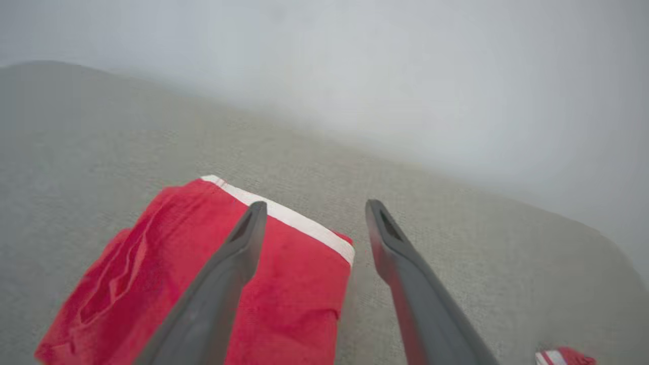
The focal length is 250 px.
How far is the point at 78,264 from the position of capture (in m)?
0.201

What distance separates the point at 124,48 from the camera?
51.0 centimetres

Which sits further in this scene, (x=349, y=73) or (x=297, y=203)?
(x=349, y=73)

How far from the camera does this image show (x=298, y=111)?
495 millimetres

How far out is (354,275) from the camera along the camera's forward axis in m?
0.225

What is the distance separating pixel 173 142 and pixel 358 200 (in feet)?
0.769

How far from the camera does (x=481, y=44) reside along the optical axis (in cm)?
33.0

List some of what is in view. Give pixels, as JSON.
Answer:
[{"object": "garment", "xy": [116, 274]}]

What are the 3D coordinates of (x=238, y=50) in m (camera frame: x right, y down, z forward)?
(-0.157, -0.269, 0.444)

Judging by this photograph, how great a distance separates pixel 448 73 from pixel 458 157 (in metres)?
0.154

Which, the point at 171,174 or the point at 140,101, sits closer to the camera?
the point at 171,174

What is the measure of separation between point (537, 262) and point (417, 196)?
0.478 feet

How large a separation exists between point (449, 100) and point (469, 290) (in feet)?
0.979

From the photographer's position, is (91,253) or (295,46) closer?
(91,253)

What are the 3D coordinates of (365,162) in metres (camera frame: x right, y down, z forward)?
(0.054, -0.052, 0.335)

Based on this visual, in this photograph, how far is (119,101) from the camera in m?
0.344

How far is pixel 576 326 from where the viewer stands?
0.227 m

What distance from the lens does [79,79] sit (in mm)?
375
